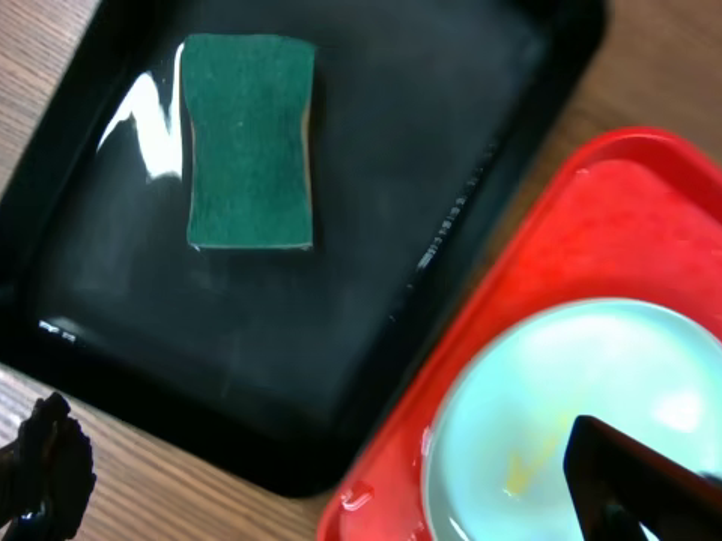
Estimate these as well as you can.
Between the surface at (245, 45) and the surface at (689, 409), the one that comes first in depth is the surface at (245, 45).
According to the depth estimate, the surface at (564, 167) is 24.5 cm from the camera.
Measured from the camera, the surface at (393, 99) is 24.1 cm away.
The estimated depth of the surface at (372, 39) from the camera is 23.6 cm.
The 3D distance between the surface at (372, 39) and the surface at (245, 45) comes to 6.6 cm.
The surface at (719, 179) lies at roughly 25.8 cm from the camera.
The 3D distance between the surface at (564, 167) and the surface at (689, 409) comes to 16.1 cm.
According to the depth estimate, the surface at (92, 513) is 25.4 cm from the camera.
